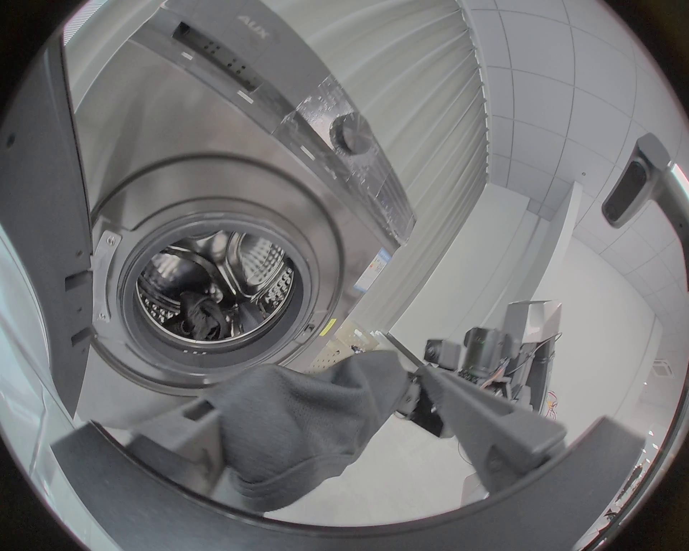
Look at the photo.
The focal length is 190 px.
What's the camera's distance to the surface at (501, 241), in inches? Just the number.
80.4
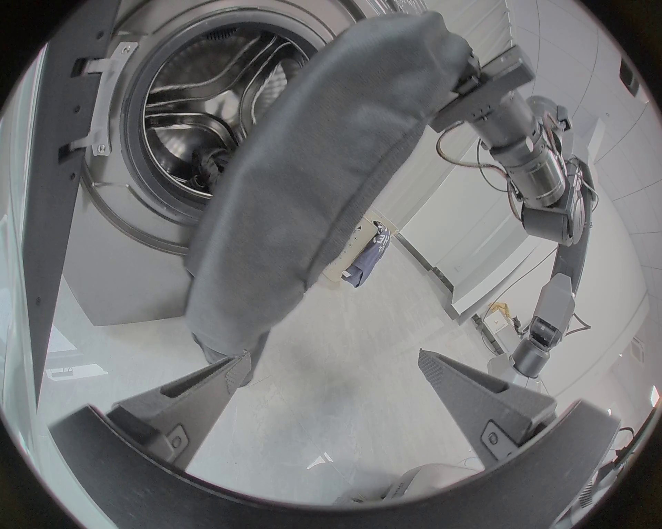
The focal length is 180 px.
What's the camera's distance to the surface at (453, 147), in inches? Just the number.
59.5
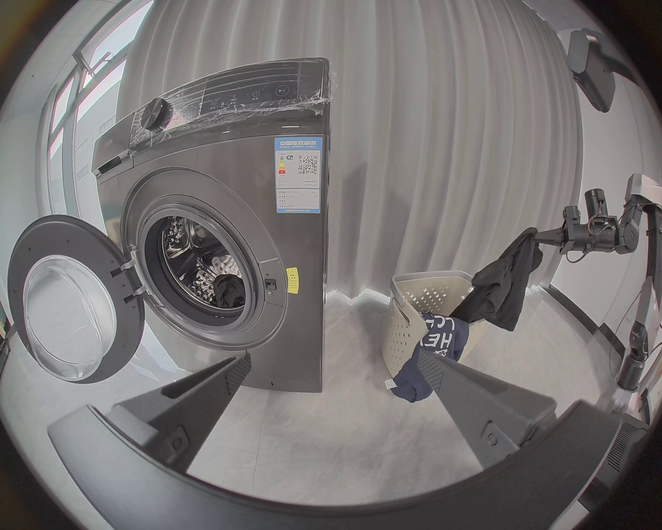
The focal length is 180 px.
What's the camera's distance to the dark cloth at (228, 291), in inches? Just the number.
19.4
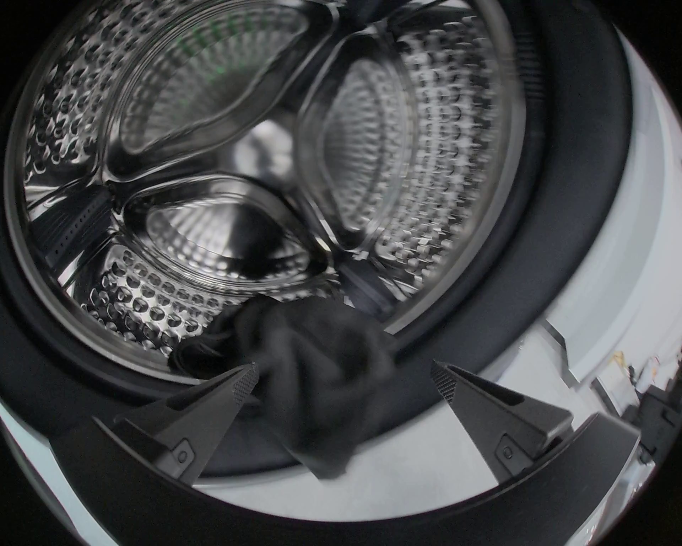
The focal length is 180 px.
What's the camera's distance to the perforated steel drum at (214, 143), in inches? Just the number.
6.6
